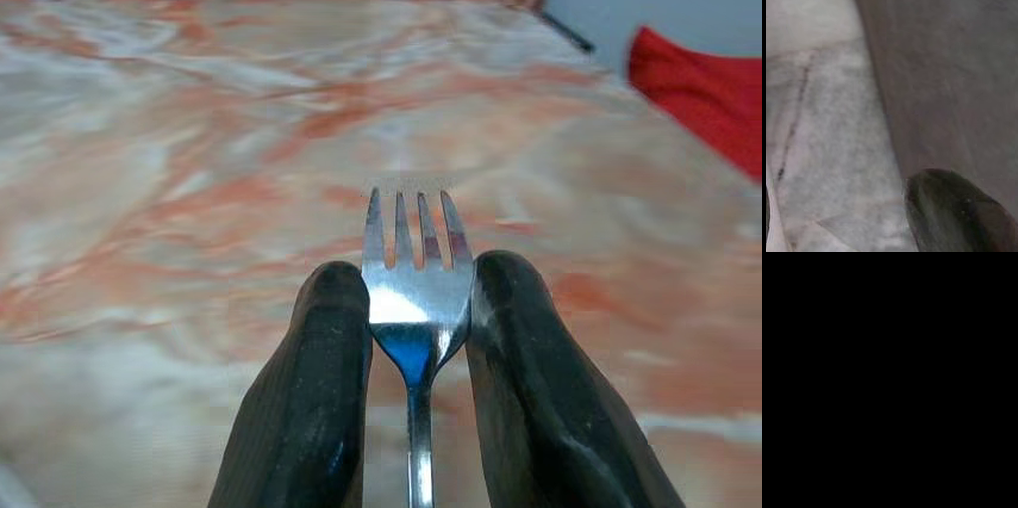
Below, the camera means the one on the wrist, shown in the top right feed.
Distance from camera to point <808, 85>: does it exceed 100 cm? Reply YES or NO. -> NO
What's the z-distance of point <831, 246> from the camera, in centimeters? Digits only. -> 64.8
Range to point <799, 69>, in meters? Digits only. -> 0.709
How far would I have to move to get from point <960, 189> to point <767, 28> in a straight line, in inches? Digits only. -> 27.3
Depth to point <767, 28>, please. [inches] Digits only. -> 28.1
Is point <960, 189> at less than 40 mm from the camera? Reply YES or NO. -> NO
